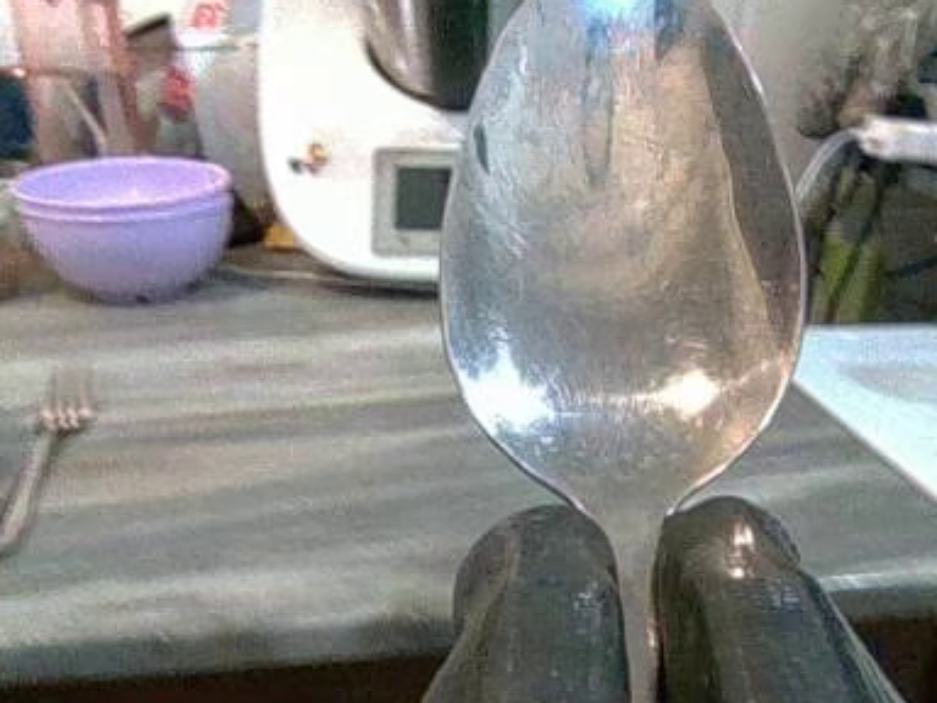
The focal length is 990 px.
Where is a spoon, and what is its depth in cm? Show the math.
Pixel: (623, 230)
Endpoints: (459, 391), (784, 391)
Apparent size = 784 - 459 = 325 px
Physical size ~ 3.9 cm
Depth = focal length * physical size / apparent size = 990 * 3.9 / 325 = 11.9 cm
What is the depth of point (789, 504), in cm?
44.4
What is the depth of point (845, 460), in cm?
49.9
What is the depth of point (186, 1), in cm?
85.8
